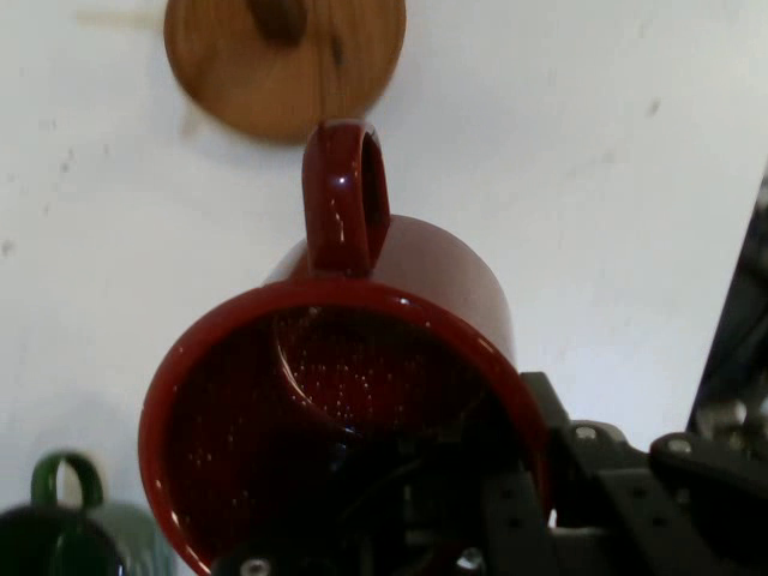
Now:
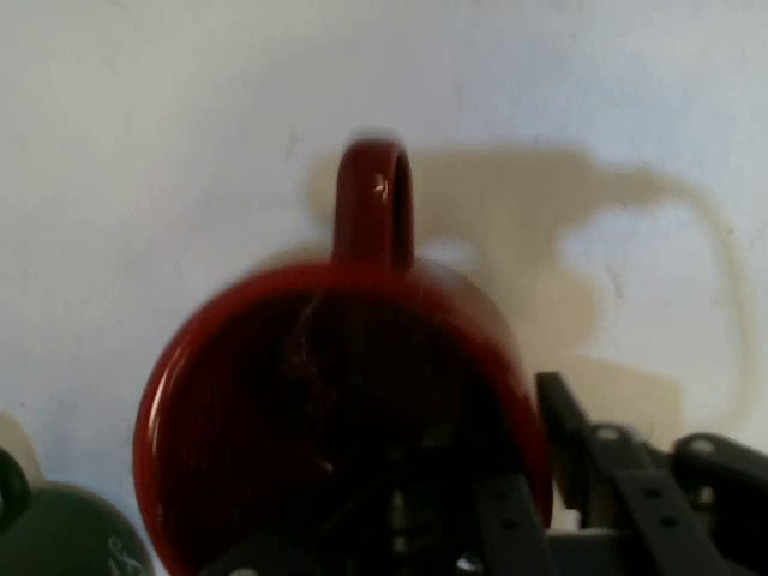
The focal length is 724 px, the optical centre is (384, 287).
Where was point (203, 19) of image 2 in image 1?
[258, 231]
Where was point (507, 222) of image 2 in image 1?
hidden
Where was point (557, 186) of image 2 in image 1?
hidden
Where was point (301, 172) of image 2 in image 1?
hidden
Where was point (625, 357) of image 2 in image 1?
hidden
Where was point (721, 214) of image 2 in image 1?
[537, 349]
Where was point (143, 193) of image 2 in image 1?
hidden
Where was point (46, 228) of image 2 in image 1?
[145, 341]
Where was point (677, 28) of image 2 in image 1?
[510, 251]
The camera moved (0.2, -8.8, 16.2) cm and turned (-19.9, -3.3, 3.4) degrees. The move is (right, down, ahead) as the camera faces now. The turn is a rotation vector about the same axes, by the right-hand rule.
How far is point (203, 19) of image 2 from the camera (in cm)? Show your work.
In image 1: (258, 231)
Lens distortion: small
Corrected for the turn = (258, 231) rotated by (19.9, 3.3, -3.4) degrees = (280, -31)
Disparity in x = 280 - 203 = 77 px
Pixels from centre = 280 - 384 = -104 px
Depth = (focal length * move right - pixels from centre * move ahead) / disparity = (724 * 0.2 - (-104) * 16.2) / 77 = (144.8 - (-1684.8)) / 77 = 1829.6 / 77 = 23.8 cm
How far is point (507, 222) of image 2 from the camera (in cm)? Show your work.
In image 1: hidden, so can't triangulate
Depth by eye ~ 23.8 cm
